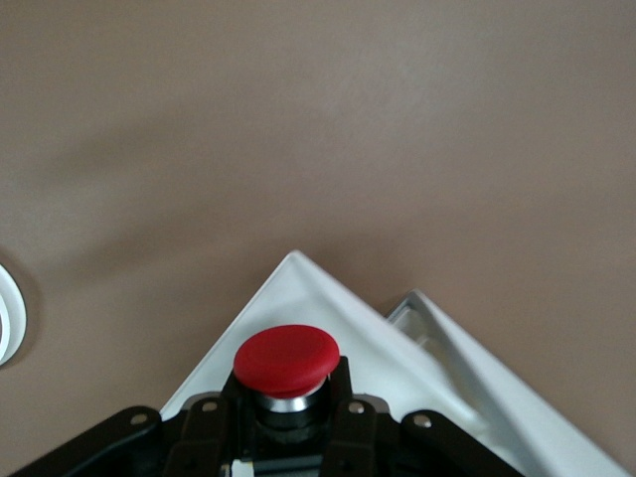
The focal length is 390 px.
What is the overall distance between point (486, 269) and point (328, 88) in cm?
24.4

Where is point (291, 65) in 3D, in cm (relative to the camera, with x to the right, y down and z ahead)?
(-2.8, -16.8, 36.7)

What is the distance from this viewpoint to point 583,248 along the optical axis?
15.47 inches

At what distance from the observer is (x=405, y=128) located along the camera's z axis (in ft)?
1.230

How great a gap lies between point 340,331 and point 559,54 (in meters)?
0.337

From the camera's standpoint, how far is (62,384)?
0.432m

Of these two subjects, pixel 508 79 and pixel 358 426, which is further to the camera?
pixel 508 79

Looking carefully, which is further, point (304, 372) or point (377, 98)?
point (377, 98)

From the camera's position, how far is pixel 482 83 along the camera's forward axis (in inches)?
14.40

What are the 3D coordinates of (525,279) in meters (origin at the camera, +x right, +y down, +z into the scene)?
(0.214, 0.042, 0.400)

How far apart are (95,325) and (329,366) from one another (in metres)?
0.378

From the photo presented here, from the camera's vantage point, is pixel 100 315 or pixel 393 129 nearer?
pixel 393 129

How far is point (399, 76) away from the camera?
0.366 metres

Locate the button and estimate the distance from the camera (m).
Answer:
(286,359), 0.138 m

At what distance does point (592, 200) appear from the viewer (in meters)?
0.384

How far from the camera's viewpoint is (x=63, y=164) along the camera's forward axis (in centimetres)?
38.8

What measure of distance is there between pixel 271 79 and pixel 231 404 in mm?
323

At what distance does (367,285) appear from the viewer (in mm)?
404
